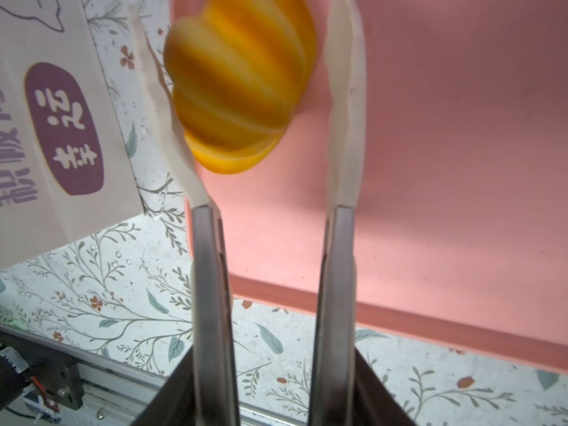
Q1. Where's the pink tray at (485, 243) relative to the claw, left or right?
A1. Right for the pink tray.

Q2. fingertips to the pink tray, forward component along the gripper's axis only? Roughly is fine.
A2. It's 0.04 metres.

